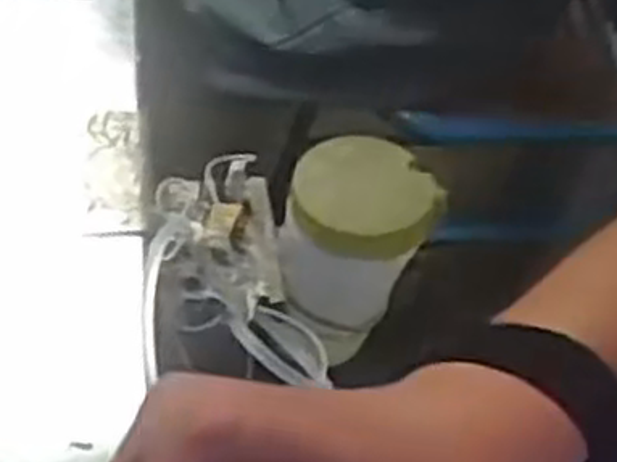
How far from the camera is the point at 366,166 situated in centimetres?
61.5

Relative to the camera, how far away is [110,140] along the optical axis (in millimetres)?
579

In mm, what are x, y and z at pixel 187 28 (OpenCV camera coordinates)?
(-93, -157, 860)

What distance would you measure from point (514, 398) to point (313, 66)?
60.6 centimetres

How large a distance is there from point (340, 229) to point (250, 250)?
6.1cm

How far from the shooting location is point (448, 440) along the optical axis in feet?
0.937

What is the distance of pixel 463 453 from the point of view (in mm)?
285

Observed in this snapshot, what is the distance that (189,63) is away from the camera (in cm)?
87.3

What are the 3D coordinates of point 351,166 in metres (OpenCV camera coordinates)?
(0.022, -0.035, 0.613)

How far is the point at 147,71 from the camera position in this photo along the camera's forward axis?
875 millimetres

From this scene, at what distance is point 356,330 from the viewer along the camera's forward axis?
65.1 cm

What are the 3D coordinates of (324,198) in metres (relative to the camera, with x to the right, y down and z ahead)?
(0.008, -0.017, 0.597)

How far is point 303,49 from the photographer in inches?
34.44

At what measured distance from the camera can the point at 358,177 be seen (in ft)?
2.003

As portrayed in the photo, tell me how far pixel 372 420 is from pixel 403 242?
0.326m
